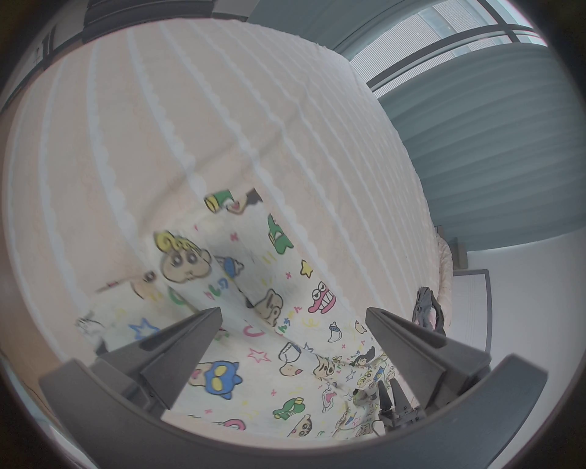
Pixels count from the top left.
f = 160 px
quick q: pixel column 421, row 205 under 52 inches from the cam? Yes
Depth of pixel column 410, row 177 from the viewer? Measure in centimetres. About 68.9 centimetres
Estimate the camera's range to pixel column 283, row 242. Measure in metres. About 0.186 metres
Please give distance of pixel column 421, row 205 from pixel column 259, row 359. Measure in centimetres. About 103.9 centimetres
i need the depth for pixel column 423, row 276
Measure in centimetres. About 58.1 centimetres
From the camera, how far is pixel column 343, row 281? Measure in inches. About 9.7 inches
